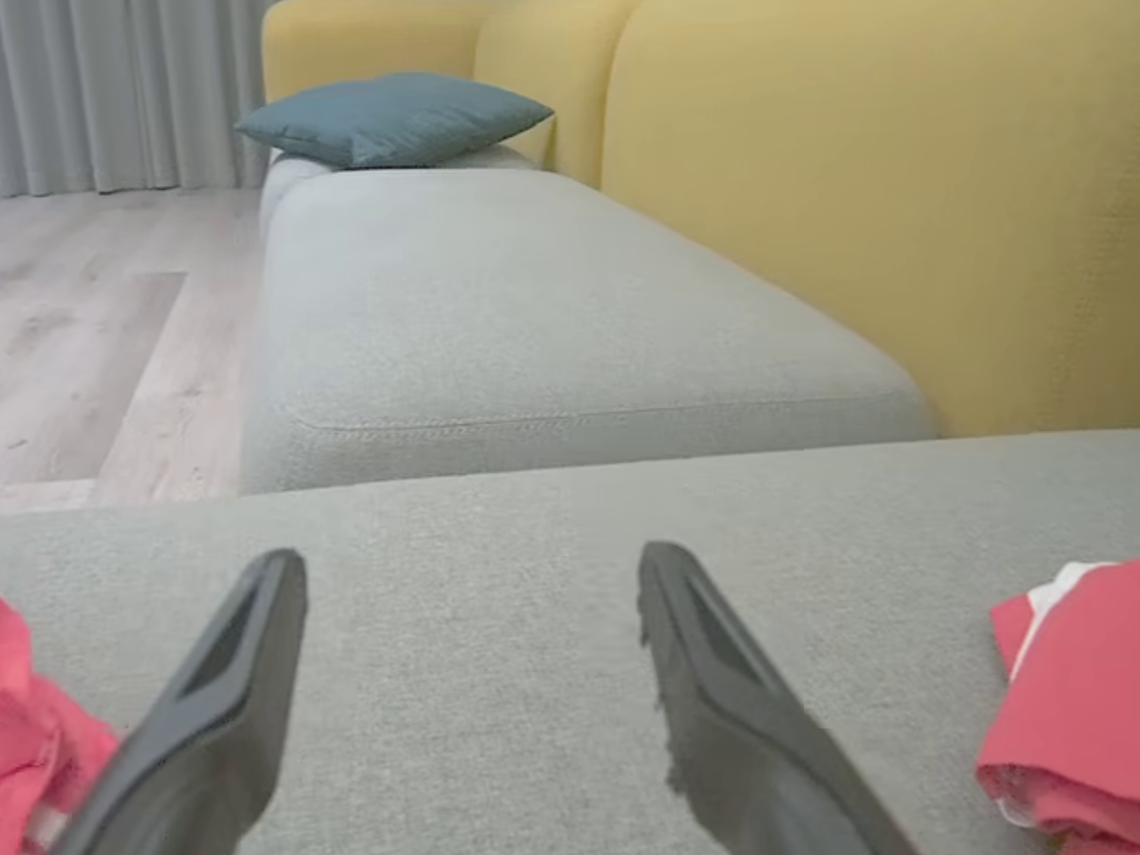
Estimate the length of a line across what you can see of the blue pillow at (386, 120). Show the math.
True span ≈ 64.9 cm
Edge pixels: (236, 125), (549, 115)
Span in pixels = √((549 − 236)² + (125 − 115)²) = 313 px
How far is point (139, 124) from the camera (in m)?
3.35
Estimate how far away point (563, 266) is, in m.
0.87
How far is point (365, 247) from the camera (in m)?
0.98
